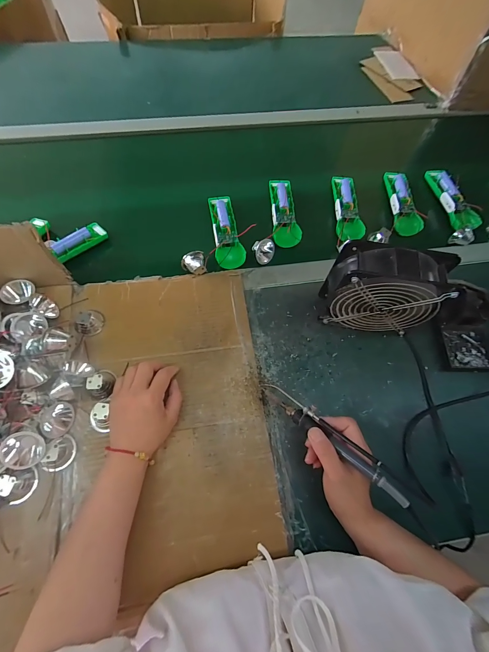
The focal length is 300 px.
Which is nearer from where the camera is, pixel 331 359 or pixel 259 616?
pixel 259 616

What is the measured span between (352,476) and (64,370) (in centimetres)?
37.3

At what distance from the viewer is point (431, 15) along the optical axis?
0.578m

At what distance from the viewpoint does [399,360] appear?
44.4cm

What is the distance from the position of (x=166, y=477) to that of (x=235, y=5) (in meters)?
1.327

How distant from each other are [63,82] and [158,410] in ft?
3.068

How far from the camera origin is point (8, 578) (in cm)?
30.9

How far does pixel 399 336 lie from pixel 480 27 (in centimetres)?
53.3

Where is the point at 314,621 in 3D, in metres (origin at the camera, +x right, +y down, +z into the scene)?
(0.053, 0.222, 0.223)

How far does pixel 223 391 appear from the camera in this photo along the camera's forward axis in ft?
1.389

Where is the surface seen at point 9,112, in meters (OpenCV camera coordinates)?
(-0.639, -0.582, 0.807)

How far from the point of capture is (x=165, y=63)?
743 millimetres

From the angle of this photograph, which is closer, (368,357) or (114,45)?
(368,357)

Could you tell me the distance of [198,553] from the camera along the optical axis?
1.092 feet

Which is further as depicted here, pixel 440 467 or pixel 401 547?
pixel 440 467

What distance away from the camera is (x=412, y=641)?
200mm

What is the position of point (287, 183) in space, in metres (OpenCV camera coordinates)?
(0.082, -0.270, 0.562)

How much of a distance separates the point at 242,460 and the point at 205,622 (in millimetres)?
163

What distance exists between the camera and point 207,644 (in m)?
0.217

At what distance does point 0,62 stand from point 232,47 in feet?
1.923

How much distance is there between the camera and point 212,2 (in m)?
0.934

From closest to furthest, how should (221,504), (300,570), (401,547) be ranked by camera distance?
(300,570)
(401,547)
(221,504)

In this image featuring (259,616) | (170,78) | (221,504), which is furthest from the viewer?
(170,78)
